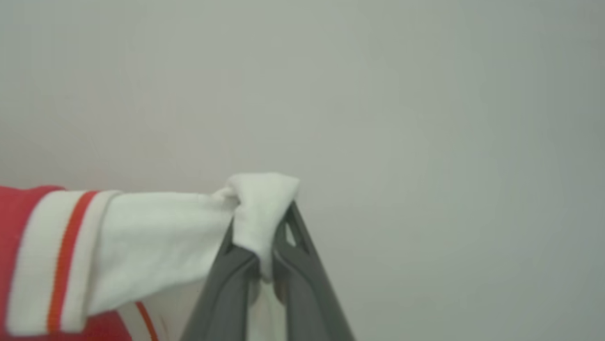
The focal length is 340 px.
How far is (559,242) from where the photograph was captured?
39.2 cm

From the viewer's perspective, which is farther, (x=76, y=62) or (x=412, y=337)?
(x=412, y=337)

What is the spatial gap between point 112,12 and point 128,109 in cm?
9.7

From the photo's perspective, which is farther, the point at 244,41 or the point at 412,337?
the point at 412,337

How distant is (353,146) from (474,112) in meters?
0.128

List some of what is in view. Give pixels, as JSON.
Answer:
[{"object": "red-and-white striped band", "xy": [60, 260]}]

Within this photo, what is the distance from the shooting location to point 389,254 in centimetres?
38.5

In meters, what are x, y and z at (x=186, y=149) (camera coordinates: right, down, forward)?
(-0.123, -0.023, 0.353)

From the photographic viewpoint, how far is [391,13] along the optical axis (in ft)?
1.148

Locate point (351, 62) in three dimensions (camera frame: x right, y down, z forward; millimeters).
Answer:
(48, -108, 353)

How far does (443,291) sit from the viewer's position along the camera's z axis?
39.2cm

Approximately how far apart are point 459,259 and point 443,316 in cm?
6.9

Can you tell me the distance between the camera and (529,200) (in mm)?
385

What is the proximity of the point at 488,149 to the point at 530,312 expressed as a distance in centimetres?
19.4

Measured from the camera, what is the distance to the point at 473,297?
0.394 meters

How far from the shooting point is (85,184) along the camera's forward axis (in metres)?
0.356

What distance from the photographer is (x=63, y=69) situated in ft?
1.104
